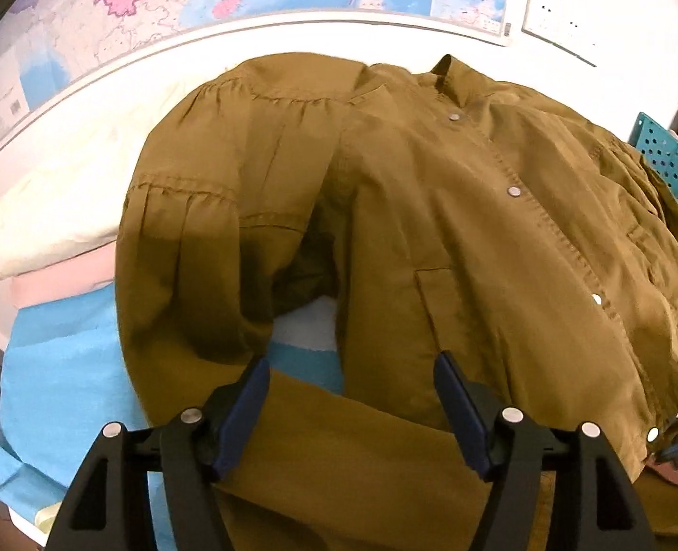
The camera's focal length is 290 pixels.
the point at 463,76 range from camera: 322mm
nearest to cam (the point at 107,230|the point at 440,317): The point at 440,317
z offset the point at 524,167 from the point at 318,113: 73mm
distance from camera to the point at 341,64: 194mm
